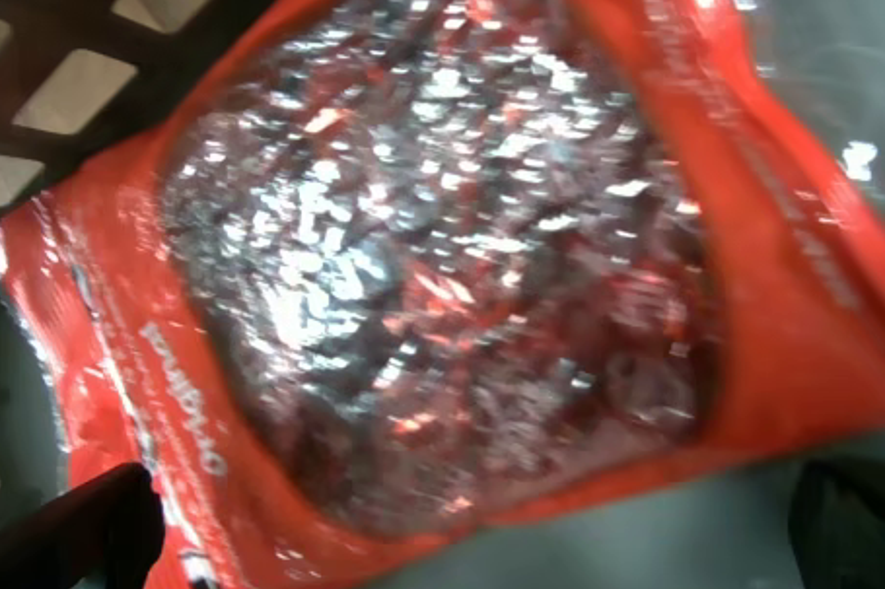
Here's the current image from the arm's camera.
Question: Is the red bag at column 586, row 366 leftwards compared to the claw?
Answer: nope

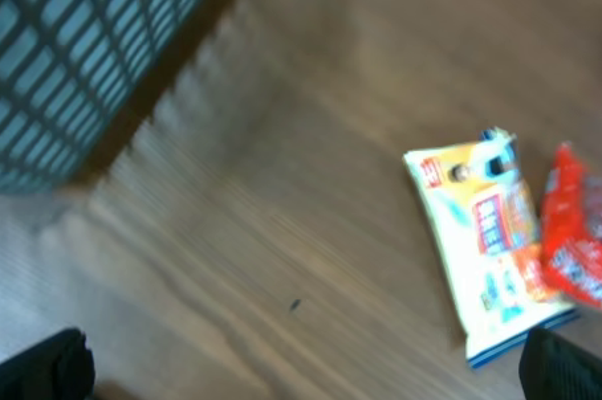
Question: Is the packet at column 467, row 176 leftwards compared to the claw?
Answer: nope

